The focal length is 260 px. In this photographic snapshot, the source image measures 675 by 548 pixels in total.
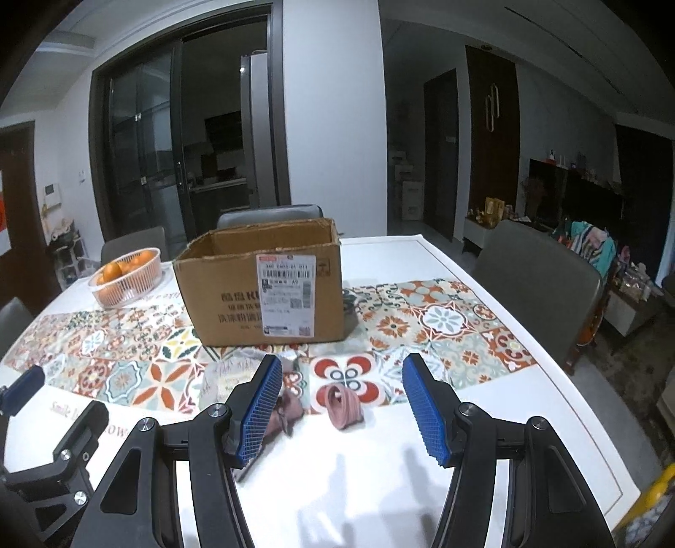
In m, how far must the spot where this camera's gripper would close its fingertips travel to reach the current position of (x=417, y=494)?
0.182

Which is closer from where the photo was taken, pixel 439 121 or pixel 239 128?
pixel 439 121

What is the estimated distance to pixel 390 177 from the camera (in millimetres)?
3447

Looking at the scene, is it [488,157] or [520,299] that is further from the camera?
[488,157]

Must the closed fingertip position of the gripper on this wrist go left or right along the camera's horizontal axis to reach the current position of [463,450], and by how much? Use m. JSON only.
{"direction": "right", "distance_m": 0.034}

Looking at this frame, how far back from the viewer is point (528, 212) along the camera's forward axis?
2197 mm

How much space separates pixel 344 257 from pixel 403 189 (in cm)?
315.5

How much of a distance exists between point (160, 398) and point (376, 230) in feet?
5.053

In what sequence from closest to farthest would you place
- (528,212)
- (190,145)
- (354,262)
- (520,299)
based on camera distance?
(520,299)
(354,262)
(528,212)
(190,145)

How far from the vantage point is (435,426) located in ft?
0.241

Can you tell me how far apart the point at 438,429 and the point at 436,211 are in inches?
141.49

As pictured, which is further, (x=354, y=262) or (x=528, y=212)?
(x=528, y=212)

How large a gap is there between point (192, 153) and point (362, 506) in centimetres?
418.2

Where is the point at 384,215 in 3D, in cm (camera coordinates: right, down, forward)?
(27.5, -47.7, 159.6)

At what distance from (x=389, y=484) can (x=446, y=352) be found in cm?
21.3

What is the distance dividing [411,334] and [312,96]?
1454mm

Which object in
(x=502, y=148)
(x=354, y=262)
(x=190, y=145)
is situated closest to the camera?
(x=354, y=262)

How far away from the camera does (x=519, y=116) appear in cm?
184.1

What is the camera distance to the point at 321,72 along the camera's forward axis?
1.114 m

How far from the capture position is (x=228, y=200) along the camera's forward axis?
3.173 m

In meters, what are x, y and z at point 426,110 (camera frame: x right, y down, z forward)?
(1.185, -2.506, 2.838)

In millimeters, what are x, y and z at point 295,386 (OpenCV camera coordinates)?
(-59, 123, 316)

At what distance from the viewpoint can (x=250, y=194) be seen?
166.4cm

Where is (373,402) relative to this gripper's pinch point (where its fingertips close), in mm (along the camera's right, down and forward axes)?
(38, 97, 161)

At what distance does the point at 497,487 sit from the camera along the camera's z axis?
6.71 inches

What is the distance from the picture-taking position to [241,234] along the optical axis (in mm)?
435

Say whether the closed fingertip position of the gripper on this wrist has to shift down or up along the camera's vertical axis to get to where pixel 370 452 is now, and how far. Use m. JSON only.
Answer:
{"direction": "down", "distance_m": 0.132}
